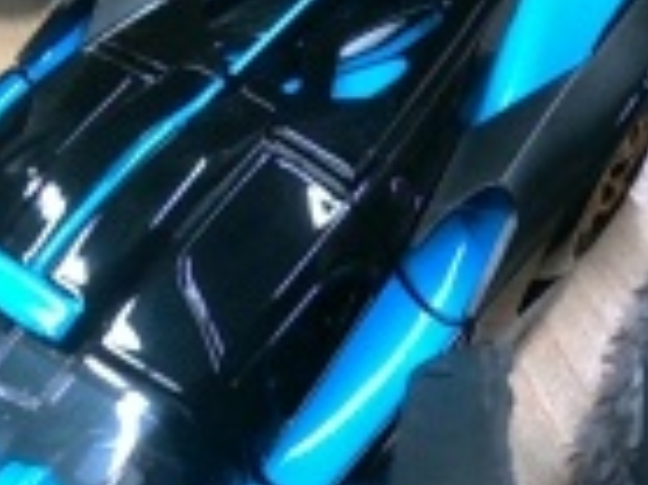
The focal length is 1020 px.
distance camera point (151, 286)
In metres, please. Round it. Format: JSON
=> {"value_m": 0.10}
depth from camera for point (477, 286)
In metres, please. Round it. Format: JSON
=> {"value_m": 0.10}
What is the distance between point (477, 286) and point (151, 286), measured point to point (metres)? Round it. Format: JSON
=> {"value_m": 0.03}
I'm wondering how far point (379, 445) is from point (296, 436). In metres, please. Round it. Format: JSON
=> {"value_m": 0.01}
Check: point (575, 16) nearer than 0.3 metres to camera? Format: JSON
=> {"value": true}
